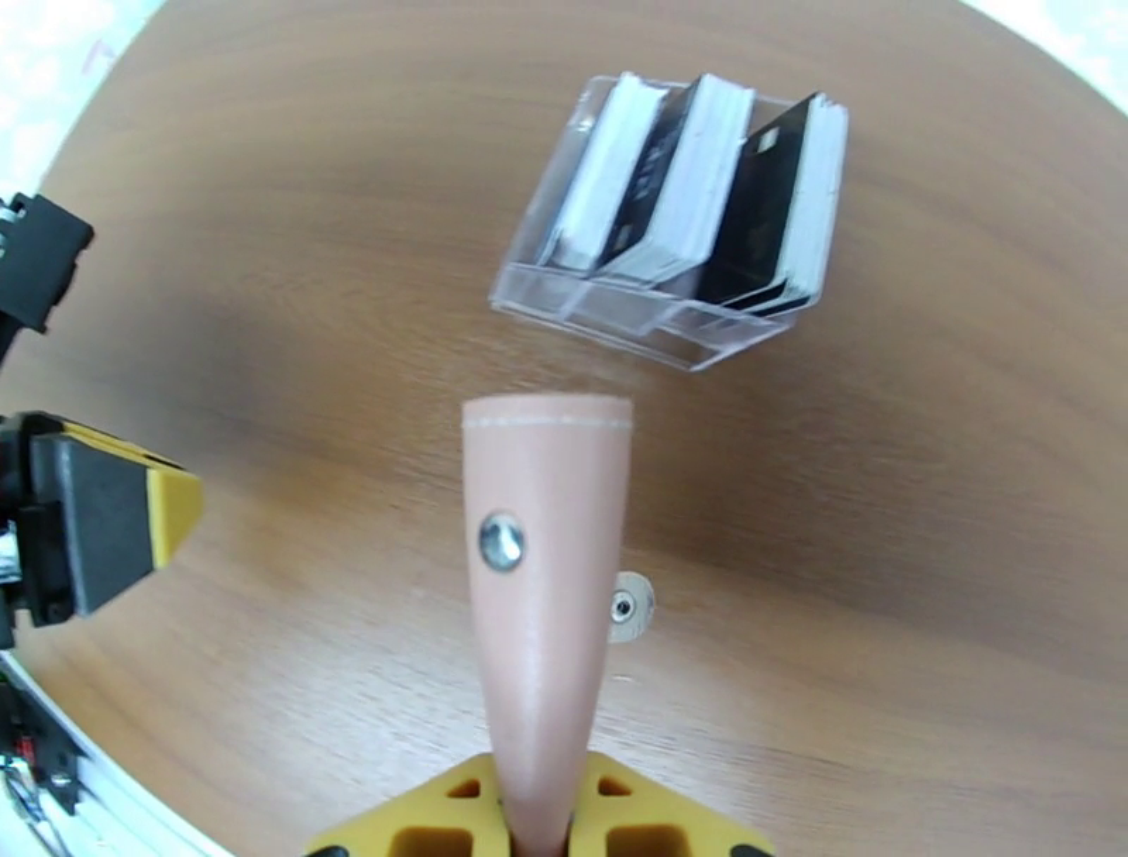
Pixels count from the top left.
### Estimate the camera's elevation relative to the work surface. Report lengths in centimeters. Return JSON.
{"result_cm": 23.4}

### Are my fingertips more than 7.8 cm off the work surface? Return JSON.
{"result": true}

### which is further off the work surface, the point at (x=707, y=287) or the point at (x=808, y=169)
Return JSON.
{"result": "point at (x=808, y=169)"}

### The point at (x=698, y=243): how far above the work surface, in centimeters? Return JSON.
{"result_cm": 6.4}

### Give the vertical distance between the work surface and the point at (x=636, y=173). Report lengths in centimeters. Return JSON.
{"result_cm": 5.4}

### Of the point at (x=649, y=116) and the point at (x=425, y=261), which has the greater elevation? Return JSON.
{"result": "point at (x=649, y=116)"}

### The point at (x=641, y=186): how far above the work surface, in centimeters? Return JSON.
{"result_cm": 5.6}

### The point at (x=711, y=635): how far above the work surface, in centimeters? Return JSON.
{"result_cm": 0.0}

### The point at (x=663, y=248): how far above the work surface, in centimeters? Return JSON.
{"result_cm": 6.5}

